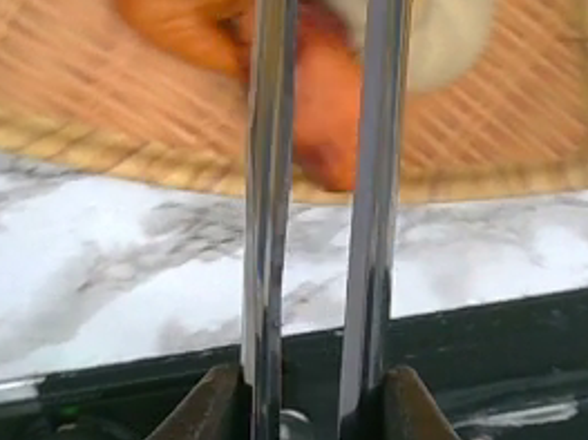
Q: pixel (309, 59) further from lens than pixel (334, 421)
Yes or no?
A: no
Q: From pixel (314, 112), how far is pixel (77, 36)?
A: 8.5 cm
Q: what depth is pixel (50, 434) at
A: 36.5 cm
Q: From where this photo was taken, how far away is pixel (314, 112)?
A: 29.5 cm
